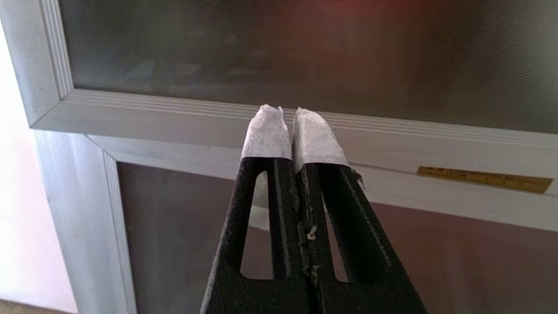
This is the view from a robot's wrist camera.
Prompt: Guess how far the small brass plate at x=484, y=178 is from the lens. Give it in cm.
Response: 39.7cm.

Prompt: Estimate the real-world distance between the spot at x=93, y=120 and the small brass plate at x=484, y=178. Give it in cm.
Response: Around 31.8cm, point to point.

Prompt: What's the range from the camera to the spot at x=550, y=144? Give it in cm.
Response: I'd say 37.7cm.

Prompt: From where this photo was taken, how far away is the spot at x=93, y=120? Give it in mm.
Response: Estimated at 405mm.

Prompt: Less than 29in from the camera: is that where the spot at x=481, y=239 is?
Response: Yes.

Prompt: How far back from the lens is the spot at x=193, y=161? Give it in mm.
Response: Approximately 416mm.

